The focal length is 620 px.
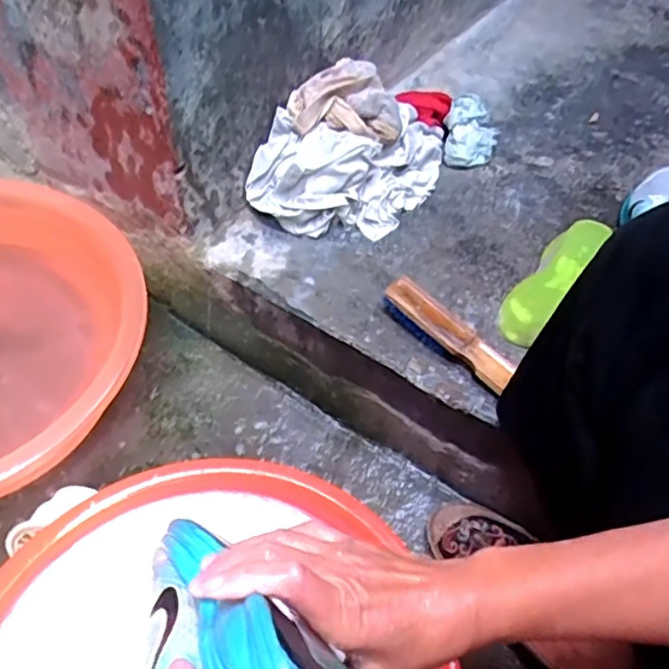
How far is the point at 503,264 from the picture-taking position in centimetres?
79.2

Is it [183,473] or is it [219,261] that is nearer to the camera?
[183,473]

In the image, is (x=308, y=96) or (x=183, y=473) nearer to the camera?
(x=183, y=473)

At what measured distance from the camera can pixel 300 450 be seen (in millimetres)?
775

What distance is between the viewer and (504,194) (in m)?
0.894

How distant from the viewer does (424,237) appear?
2.718ft

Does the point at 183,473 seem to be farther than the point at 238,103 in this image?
No

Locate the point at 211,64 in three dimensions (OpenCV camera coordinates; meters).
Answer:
(-0.134, -0.293, 0.677)

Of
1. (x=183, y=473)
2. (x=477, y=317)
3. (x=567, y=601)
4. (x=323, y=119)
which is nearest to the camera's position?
(x=567, y=601)

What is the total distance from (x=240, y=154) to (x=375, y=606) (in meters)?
0.607

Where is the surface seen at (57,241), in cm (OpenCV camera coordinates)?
(-35.8, -12.0, 80.5)

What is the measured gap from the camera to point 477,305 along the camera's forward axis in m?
0.751

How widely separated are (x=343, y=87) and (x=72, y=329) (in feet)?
1.530

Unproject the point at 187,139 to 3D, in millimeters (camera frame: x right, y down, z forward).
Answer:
(-164, -218, 695)

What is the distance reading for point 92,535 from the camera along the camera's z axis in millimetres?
580

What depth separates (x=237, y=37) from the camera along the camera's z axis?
0.692 m

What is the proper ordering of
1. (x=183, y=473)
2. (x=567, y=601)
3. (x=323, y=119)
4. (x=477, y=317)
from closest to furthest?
(x=567, y=601), (x=183, y=473), (x=477, y=317), (x=323, y=119)

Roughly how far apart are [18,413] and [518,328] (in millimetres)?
598

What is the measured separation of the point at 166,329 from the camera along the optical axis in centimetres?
87.8

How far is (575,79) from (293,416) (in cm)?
83.2

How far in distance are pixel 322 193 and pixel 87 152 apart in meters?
0.306

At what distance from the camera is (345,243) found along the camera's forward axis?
2.667 feet

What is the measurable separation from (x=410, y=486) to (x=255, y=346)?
265 millimetres
